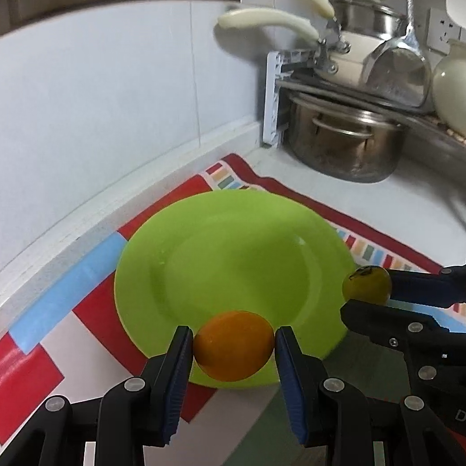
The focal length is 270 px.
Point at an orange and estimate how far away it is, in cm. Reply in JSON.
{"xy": [230, 348], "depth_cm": 10.4}
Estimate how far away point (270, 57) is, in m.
0.30
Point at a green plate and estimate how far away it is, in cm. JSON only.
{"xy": [215, 252], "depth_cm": 26.8}
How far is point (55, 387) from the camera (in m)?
0.18
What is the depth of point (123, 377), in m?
0.19
